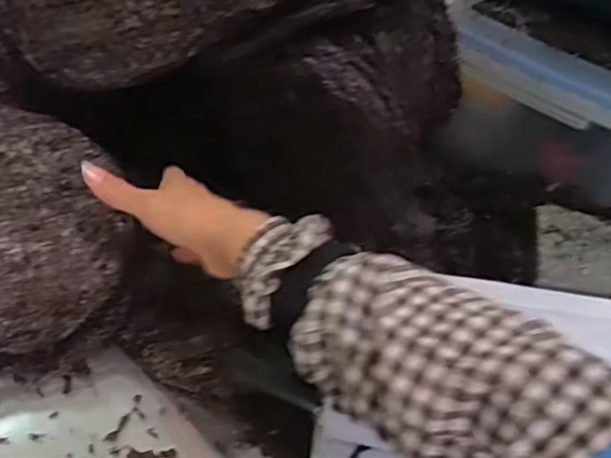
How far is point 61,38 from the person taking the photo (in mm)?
530

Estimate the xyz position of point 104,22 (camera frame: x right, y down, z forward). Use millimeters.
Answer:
(-166, -167, 526)

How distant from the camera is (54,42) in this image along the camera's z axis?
20.87 inches

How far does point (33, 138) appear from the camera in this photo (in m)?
0.520

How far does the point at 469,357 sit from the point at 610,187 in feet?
1.484

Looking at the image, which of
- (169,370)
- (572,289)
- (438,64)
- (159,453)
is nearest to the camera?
(159,453)

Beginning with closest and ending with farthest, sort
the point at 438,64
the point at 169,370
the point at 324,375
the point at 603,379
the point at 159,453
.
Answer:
1. the point at 603,379
2. the point at 324,375
3. the point at 159,453
4. the point at 169,370
5. the point at 438,64

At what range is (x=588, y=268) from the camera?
0.611m

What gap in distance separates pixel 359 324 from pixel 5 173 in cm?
33.4

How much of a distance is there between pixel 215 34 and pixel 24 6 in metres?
0.162

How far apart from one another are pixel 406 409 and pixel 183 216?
0.664ft

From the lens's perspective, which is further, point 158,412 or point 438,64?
point 438,64

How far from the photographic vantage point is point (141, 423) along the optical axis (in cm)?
48.9

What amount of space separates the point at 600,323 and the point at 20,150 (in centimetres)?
52.5

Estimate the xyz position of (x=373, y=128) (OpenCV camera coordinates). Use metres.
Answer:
(0.055, -0.082, 0.541)

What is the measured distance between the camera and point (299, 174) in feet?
2.041

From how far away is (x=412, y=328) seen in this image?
0.319 meters

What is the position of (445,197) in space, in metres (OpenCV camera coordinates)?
(0.156, -0.033, 0.726)

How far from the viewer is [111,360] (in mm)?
527

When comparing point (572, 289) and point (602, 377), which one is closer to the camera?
point (602, 377)

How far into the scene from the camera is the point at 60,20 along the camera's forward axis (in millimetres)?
528

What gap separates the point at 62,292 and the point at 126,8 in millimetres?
238

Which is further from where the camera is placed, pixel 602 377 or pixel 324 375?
pixel 324 375
